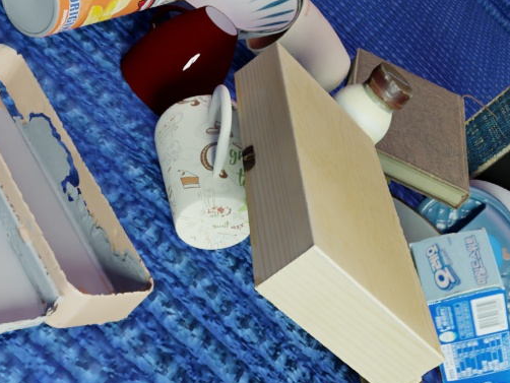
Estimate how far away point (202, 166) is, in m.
0.657
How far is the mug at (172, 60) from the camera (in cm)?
83.0
